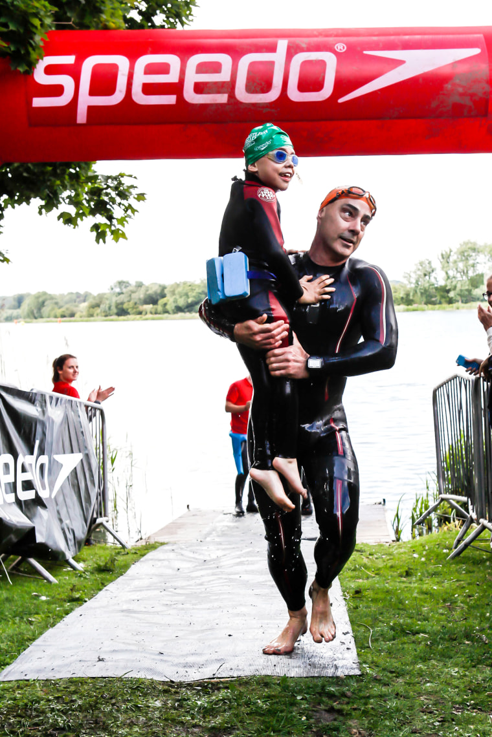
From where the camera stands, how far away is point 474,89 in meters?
4.77

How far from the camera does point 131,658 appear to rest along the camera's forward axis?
4.32 m

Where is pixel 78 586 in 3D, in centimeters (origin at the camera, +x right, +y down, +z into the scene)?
(-145, 188, 646)

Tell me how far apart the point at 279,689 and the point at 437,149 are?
3.48 metres

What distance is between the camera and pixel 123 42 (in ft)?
16.4

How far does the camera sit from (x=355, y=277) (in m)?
3.62

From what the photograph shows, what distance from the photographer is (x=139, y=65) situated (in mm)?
4918

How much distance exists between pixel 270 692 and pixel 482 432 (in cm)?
366

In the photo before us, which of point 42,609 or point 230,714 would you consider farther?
point 42,609

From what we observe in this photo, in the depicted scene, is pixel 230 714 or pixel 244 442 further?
pixel 244 442

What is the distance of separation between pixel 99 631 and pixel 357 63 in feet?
13.2

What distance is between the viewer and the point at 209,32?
4.98 m

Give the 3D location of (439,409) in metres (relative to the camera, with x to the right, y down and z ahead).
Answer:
(2.20, 0.47, 8.49)

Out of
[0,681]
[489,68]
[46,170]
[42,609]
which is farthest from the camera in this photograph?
[46,170]

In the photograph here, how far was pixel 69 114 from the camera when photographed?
496 cm

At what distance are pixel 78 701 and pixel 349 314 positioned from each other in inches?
91.5

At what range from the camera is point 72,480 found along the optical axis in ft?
24.4

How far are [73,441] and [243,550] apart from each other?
202cm

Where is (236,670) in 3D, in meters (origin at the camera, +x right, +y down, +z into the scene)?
(-0.05, 1.60, 3.98)

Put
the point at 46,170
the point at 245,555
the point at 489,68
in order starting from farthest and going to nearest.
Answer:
the point at 46,170, the point at 245,555, the point at 489,68

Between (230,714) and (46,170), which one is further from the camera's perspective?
(46,170)

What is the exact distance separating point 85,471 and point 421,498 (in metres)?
4.44

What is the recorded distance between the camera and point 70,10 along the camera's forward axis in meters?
7.04
